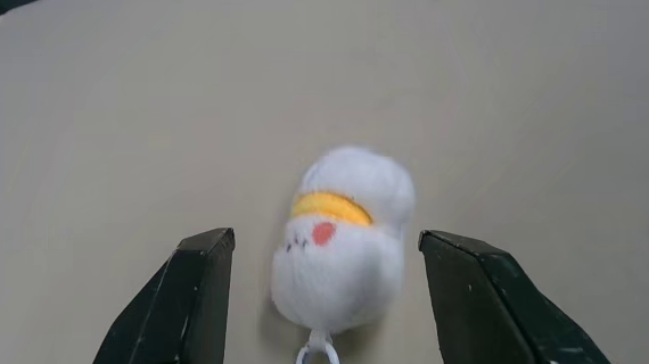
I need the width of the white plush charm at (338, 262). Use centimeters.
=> Close to 3.8 cm.
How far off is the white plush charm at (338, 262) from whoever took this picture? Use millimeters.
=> 130 mm.
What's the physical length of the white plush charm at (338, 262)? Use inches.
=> It's about 2.6 in long.
